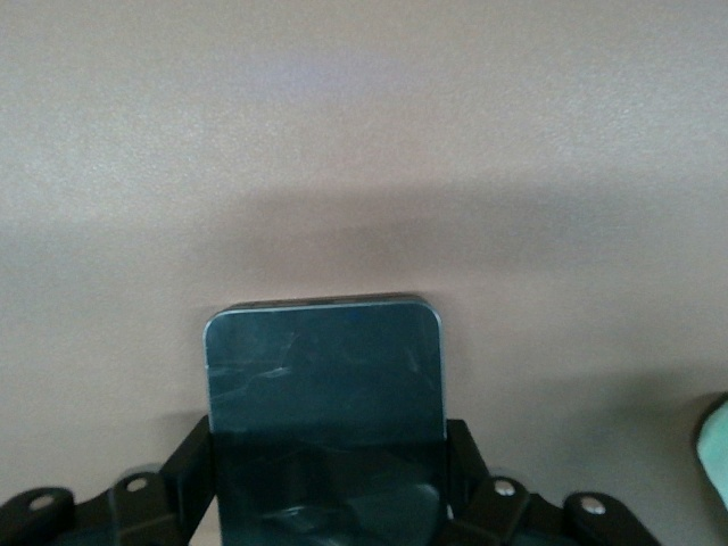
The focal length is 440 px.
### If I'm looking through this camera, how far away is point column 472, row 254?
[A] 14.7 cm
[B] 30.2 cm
A

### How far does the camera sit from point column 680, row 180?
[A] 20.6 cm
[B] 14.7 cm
B

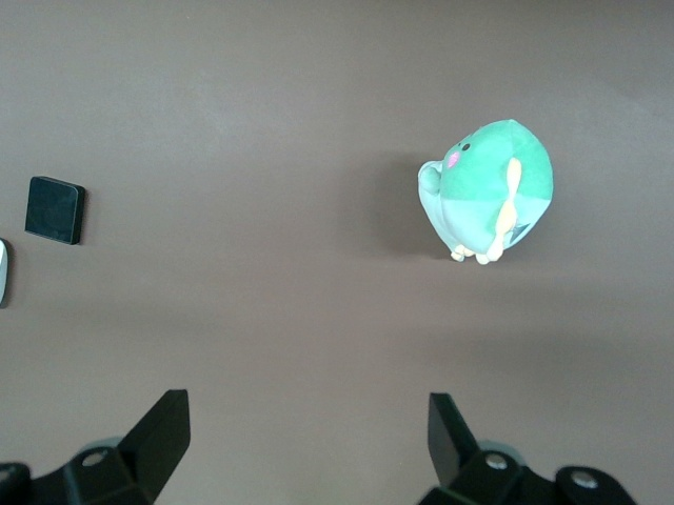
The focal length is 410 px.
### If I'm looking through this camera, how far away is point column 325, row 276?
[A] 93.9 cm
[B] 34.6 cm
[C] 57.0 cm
C

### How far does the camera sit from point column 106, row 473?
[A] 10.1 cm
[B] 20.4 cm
A

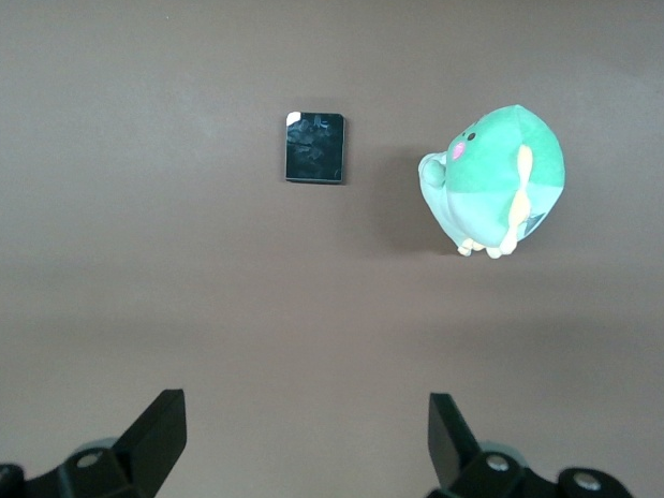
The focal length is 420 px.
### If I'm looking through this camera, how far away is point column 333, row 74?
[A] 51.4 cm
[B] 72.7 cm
A

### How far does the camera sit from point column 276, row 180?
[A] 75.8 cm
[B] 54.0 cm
B

